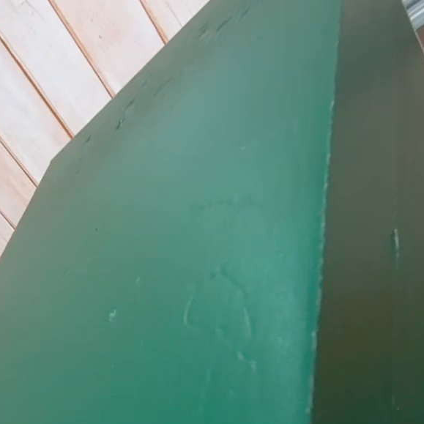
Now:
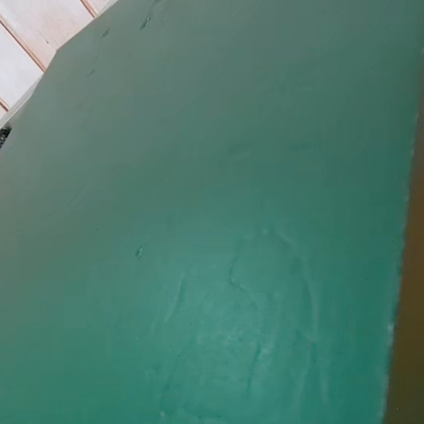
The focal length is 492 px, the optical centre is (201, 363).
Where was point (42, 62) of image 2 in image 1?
hidden
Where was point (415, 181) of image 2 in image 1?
moved
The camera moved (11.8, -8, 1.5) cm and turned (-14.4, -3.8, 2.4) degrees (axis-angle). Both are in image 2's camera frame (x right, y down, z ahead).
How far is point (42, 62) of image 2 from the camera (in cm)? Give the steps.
Same point in image 1: hidden, so can't triangulate
Depth ≈ 46.5 cm
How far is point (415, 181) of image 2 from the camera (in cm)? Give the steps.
Same point in image 1: it moved, so can't triangulate
Depth ≈ 9.6 cm
